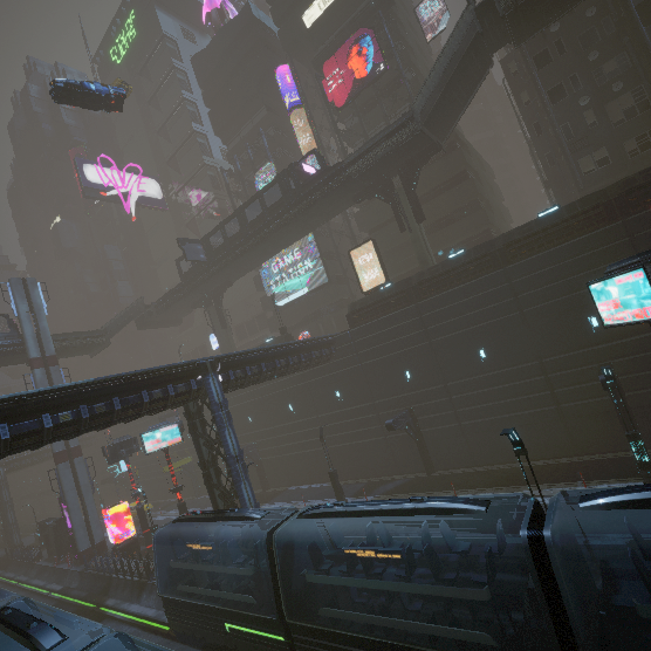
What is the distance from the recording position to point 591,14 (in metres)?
29.2

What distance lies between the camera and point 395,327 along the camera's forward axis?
91.6 feet

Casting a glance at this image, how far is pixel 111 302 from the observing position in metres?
75.8

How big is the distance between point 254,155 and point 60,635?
49.5m

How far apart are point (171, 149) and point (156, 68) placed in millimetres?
14864

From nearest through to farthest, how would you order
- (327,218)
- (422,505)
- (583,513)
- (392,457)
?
(422,505) < (583,513) < (392,457) < (327,218)

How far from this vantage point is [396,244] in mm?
39568

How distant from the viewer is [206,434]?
68.5 feet

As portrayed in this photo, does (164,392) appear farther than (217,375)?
No

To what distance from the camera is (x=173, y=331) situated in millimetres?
75285

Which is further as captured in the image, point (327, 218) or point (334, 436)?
point (327, 218)

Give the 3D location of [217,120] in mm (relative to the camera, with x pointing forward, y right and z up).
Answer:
(52057, -14873, 27944)

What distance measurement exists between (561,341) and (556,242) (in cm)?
572

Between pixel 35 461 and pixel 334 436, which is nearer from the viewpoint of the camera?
pixel 334 436

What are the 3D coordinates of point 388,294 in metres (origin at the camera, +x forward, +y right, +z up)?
(28.63, 4.70, 2.28)

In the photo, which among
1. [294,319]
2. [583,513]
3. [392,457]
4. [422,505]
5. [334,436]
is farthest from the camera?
[294,319]

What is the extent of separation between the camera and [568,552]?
8225mm

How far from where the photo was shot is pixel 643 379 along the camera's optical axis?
66.0 ft

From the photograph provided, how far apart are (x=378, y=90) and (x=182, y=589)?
44582 millimetres

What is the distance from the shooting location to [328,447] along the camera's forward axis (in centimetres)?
3243

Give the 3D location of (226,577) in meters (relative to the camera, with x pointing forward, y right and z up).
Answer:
(17.60, -4.83, -12.31)

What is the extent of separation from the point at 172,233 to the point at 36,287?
33.8m

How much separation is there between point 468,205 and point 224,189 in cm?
4187
